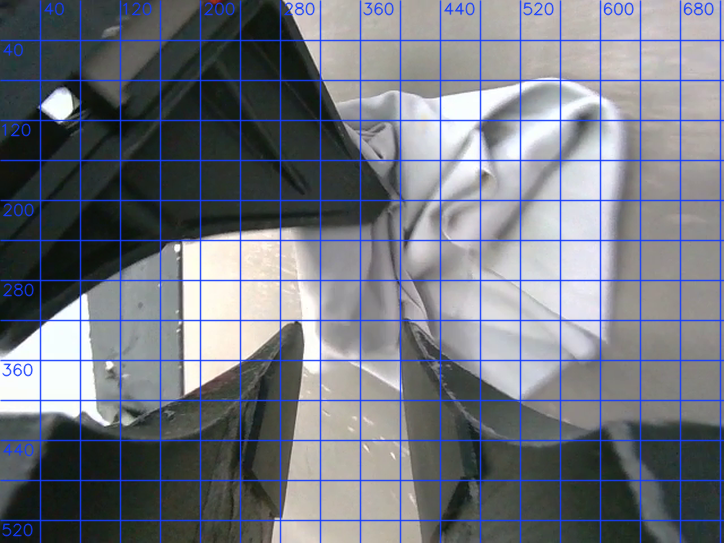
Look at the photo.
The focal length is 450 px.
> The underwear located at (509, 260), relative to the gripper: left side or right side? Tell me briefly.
From what I can see, right.
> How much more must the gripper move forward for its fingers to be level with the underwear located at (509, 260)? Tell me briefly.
1.5 cm more.
